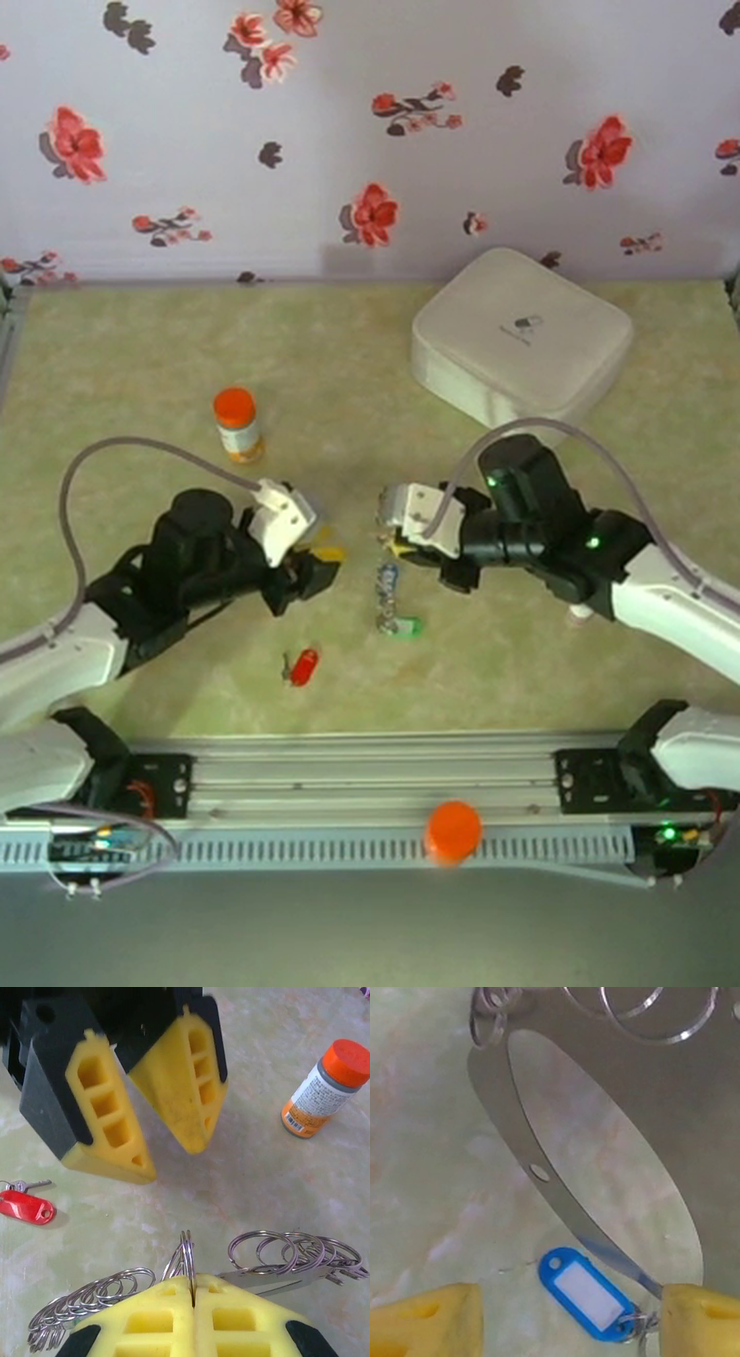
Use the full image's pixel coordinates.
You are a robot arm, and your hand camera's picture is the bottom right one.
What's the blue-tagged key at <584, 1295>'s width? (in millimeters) 22 mm
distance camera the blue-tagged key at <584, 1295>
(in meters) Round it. 0.24 m
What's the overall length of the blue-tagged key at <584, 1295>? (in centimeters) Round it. 5 cm
